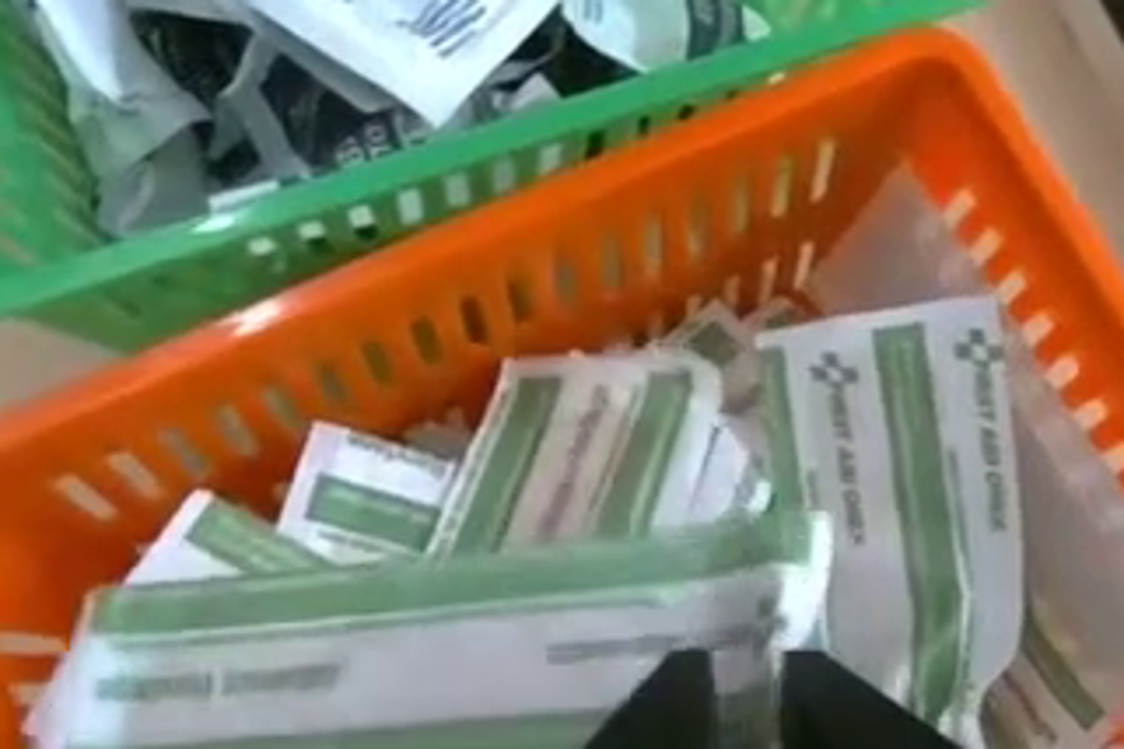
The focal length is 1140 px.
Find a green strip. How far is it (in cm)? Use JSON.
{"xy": [898, 341], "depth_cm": 16.3}
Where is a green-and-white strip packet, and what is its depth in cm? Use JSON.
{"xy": [267, 743], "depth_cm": 12.4}
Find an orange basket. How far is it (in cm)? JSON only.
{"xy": [12, 516], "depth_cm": 13.9}
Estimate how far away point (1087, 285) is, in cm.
14.6
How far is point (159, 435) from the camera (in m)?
0.142
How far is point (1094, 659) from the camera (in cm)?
16.5
